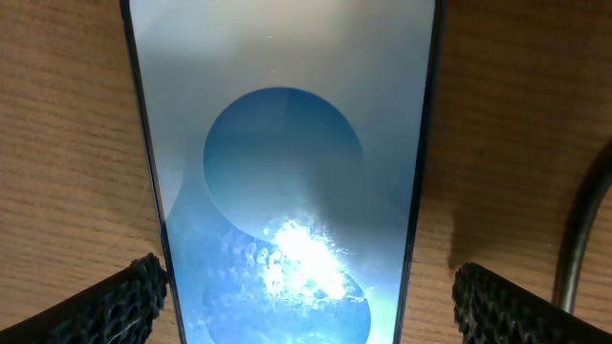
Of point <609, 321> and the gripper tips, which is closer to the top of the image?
The gripper tips.
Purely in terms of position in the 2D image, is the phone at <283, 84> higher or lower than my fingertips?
Higher.
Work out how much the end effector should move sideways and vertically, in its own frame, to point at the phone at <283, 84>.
0.005 m left / 0.058 m up.
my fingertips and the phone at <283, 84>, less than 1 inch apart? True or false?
False.
